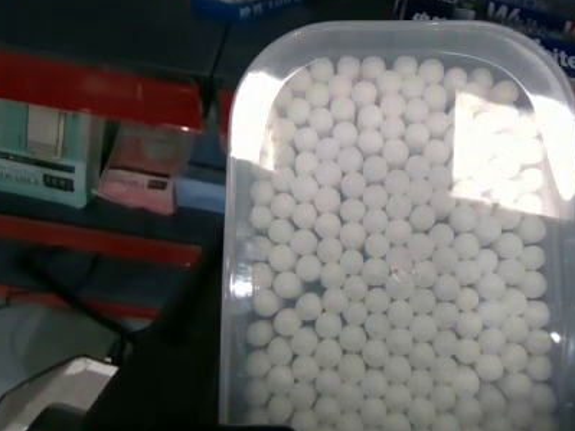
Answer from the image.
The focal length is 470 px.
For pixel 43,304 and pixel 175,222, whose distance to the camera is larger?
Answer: Pixel 43,304
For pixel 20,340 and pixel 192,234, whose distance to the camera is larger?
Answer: Pixel 20,340
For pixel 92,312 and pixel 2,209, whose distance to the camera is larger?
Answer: Pixel 92,312
